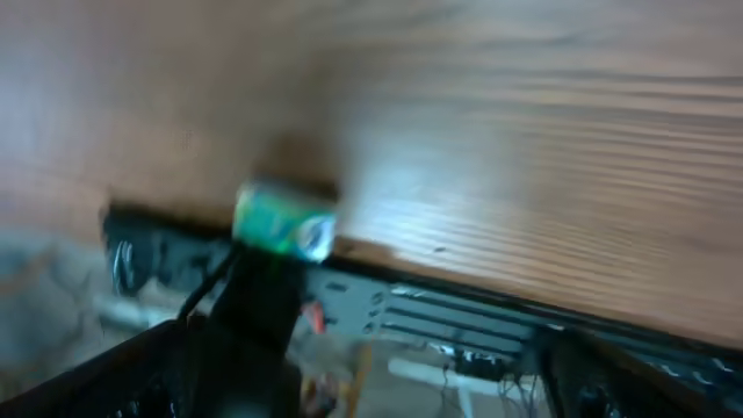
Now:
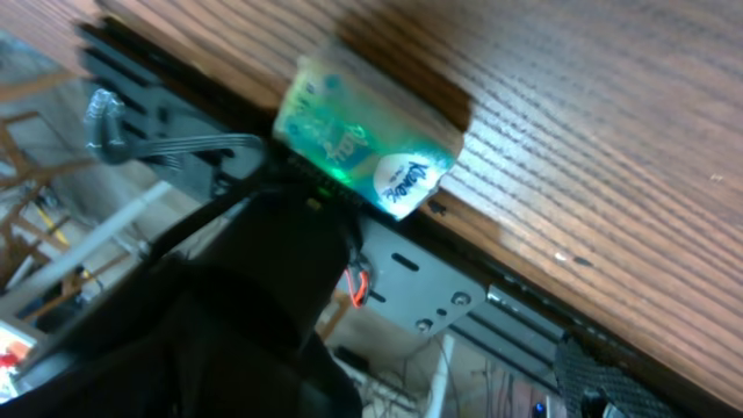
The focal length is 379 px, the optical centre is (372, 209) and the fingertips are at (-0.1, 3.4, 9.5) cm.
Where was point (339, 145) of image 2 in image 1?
[272, 230]
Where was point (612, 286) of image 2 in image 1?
[465, 259]
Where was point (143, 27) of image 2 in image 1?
[139, 198]
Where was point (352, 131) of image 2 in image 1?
[276, 219]
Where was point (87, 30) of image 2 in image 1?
[106, 211]
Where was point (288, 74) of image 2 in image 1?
[233, 200]
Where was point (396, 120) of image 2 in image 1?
[295, 201]
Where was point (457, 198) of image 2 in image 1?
[355, 237]
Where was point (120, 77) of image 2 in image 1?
[132, 231]
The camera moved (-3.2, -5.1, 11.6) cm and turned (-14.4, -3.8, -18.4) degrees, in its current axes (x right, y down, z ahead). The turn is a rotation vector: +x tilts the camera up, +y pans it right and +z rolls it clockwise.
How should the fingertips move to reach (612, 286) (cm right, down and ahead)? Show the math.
Match in image 1: (465, 259)
Lens distortion: small
With the camera's turn undone = (465, 259) rotated by (14.4, 3.8, 18.4) degrees = (485, 196)
Parallax in x = 485 - 612 = -127 px
Pixels from centre = 485 - 372 = 113 px
Depth = (focal length * move right - pixels from centre * move ahead) / parallax = (379 * (-3.2) - 113 * 11.6) / (-127) = (-1212.8 - 1310.8) / (-127) = -2523.6 / (-127) = 19.9 cm
Right of the camera ~ 12.8 cm
Down from the camera ~ 4.1 cm
From the fingertips = (right, down, depth) - fingertips = (12.8, 4.1, 19.9) - (-0.1, 3.4, 9.5) = (12.9, 0.7, 10.4) cm
Between the fingers? no
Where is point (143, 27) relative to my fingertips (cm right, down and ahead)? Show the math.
Match in image 1: (139, 198)
Lens distortion: small
With the camera's turn undone = (139, 198) rotated by (14.4, 3.8, 18.4) degrees = (190, 31)
Parallax in x = 190 - 143 = 47 px
Pixels from centre = 190 - 372 = -182 px
Depth = (focal length * move right - pixels from centre * move ahead) / parallax = (379 * (-3.2) - (-182) * 11.6) / 47 = (-1212.8 - (-2111.2)) / 47 = 898.4 / 47 = 19.1 cm
Right of the camera ~ -11.7 cm
Down from the camera ~ -9.3 cm
From the fingertips = (right, down, depth) - fingertips = (-11.7, -9.3, 19.1) - (-0.1, 3.4, 9.5) = (-11.6, -12.7, 9.6) cm
Between the fingers? no
